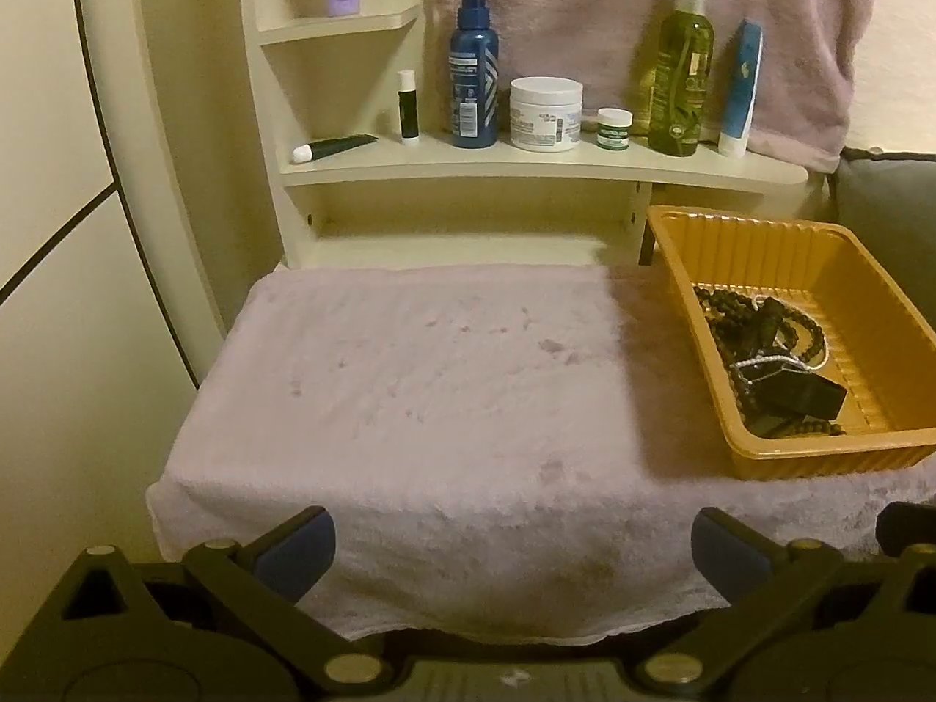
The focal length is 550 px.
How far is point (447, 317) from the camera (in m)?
0.43
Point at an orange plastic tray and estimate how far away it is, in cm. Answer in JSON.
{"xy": [888, 282], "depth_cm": 37.8}
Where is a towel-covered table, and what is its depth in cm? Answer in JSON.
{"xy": [419, 392], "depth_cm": 36.5}
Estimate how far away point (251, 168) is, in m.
0.51
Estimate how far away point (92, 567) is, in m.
0.07
